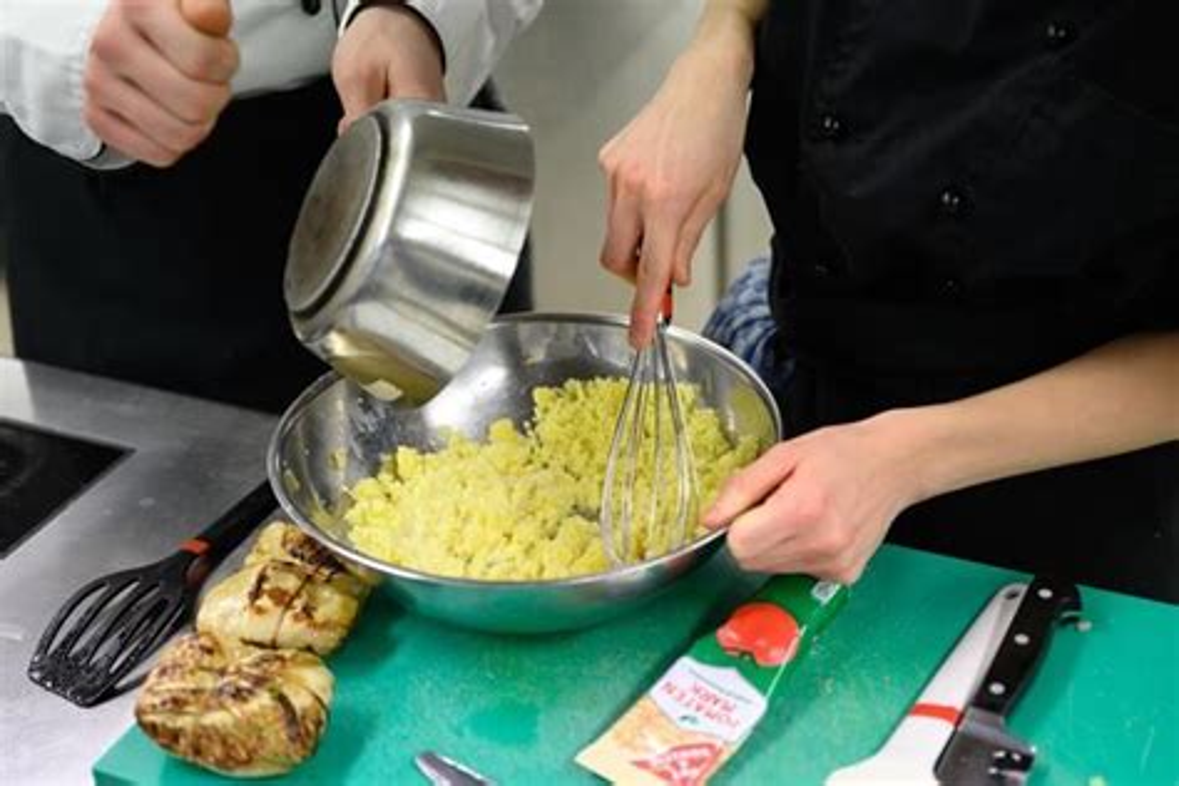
Set the gripper width for the whisk at x=652, y=451: how wide is it?
A: 0.03 metres B: 0.06 metres C: 0.02 metres
-> B
Give me the depth of the black spatula at x=135, y=610.
A: 3.10 metres B: 1.58 metres
-> B
Depth of the whisk at x=652, y=451 from the viewer?
A: 2.89 metres B: 1.68 metres
-> B
